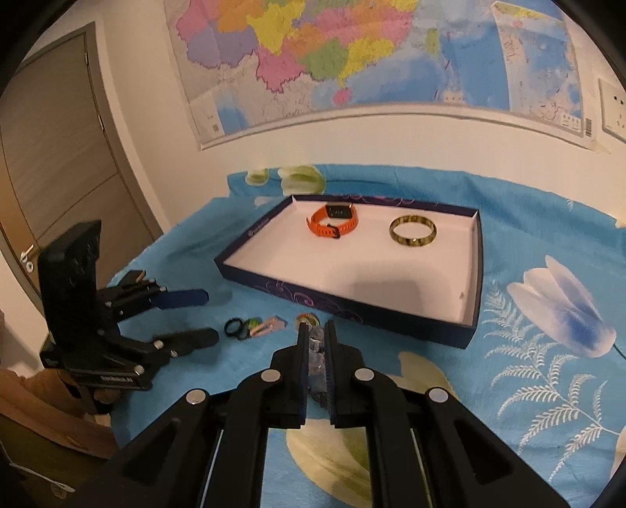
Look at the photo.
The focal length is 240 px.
### Is the spot at pixel <295, 393> more distant from the camera than 20cm? (yes/no)
No

### Tell me how far into the scene the spot at pixel <249, 85> sits, measured from the camera. Report lengths in cm.
39.9cm

### Tell me the distance from the viewpoint to the spot at pixel <320, 114>. Report lengths in cm.
37.9cm

### Which one is deeper in the image, the spot at pixel <360, 461> or the spot at pixel <340, 414>?
The spot at pixel <360, 461>

### Any idea how far the spot at pixel <320, 114> is from the spot at pixel <249, 85>? Report lengths in cm.
19.7cm

### Estimate, in the real 3D scene, the distance from the spot at pixel <428, 323> to the spot at pixel <456, 394>. Report lengths in cm.
6.1cm

### How long would a straight line from the spot at pixel <360, 461> to the spot at pixel <295, 393> be? Report lengths in cm.
10.6cm

